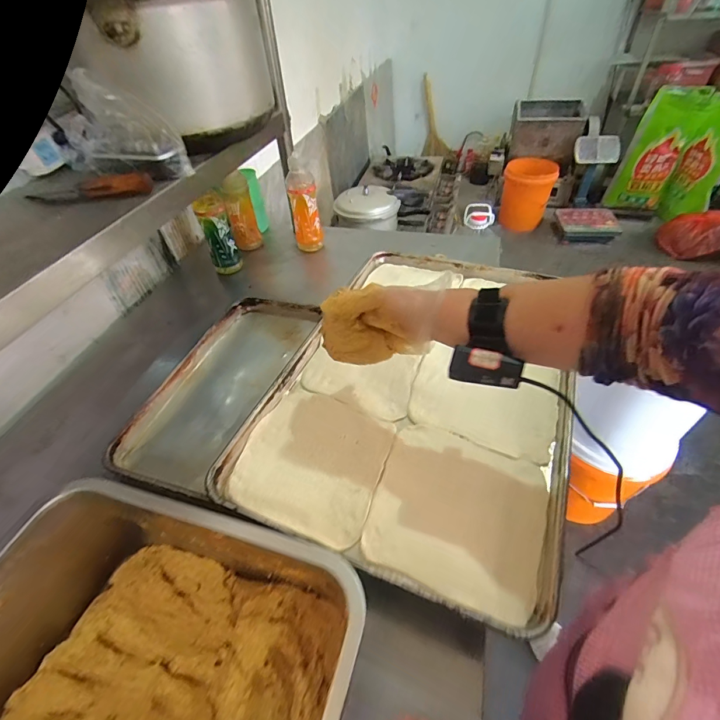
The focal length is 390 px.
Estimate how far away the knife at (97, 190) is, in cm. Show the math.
Opposite edges: (25, 196), (153, 182)
Actual span across the line of sight ≈ 18.7 cm
Apparent span = √((153 - 25)² + (196 - 182)²) = 129 px
Distance = focal length × actual span / apparent span = 390 × 18.7 / 129 = 56.5 cm
